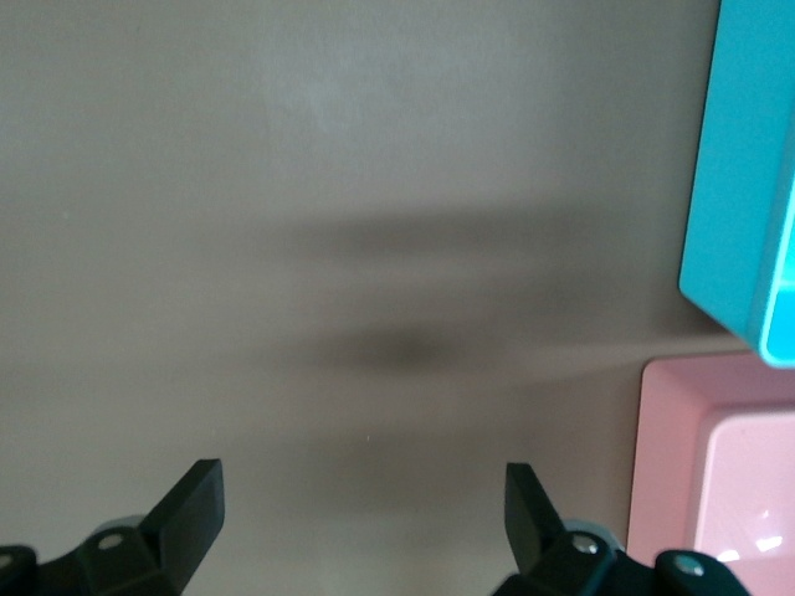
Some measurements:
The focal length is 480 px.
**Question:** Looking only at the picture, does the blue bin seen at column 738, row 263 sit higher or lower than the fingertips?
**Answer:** Higher

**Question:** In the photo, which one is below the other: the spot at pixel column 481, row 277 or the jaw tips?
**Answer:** The jaw tips

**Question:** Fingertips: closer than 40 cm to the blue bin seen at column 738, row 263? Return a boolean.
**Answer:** True

